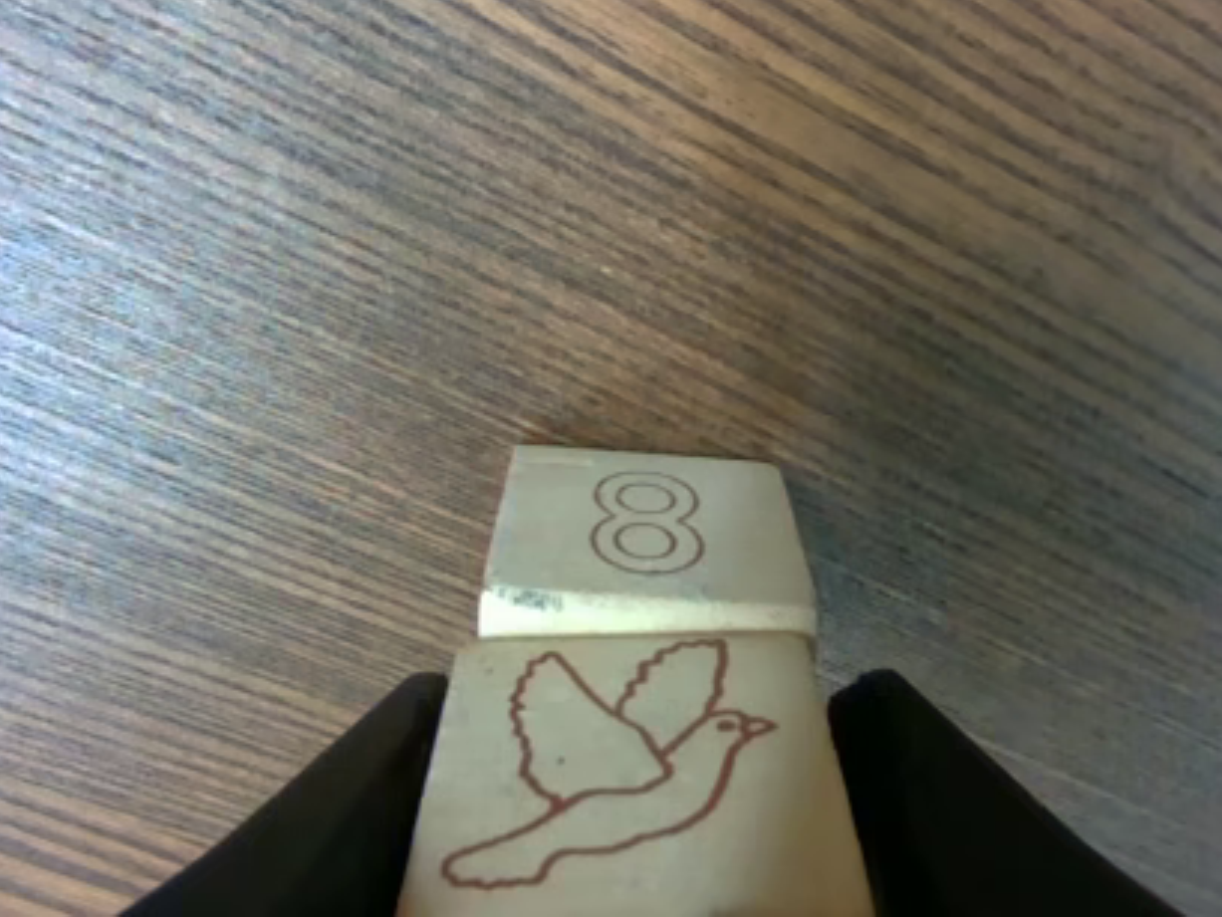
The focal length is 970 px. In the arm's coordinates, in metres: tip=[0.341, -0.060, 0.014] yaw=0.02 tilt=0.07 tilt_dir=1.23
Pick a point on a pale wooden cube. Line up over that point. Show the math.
Pale wooden cube: at (637, 793)
Where the gripper would land: (649, 569)
Error right in the picture ≈ -0.002 m
Error up in the picture ≈ 0.013 m, after correcting for the viewing angle (in raw pixels, the point is below the landing spot)
Picture right, in the arm's axes = (cos(yaw), sin(yaw)) = (cos(0.02), sin(0.02)) = (1.000, 0.020)
Picture up, in the arm's axes = (-sin(yaw), cos(yaw)) = (-0.020, 1.000)
Move = error right × picture right + error up × picture up = -0.002 × (1.000, 0.020) + 0.013 × (-0.020, 1.000) = (-0.002, 0.013) m
New position = tip + move = (0.341, -0.060) + (-0.002, 0.013) = (0.339, -0.047) m
Length of the move = √((-0.002)² + 0.013²) = 0.013 m
Lined up before moving (within 0.02 m)? 0.013 < 0.02, so yes
